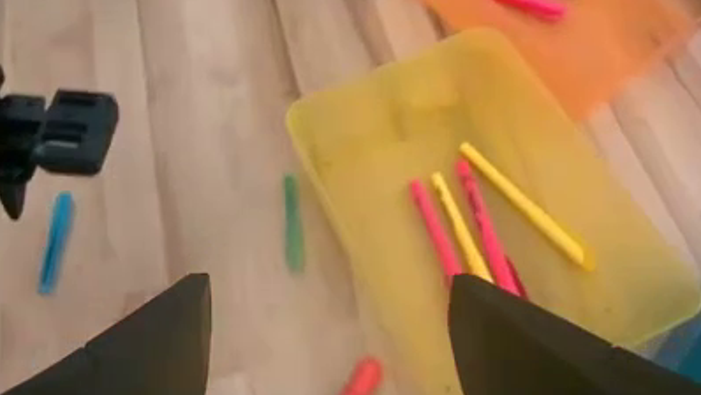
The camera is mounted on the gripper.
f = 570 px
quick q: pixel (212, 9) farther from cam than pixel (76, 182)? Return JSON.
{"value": true}

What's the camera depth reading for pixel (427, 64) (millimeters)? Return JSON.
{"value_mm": 472}

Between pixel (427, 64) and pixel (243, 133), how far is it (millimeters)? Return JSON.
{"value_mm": 166}

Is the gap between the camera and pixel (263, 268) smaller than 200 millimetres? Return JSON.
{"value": false}

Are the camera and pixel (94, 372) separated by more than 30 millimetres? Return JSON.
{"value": true}

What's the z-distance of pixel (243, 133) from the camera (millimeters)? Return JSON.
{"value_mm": 500}

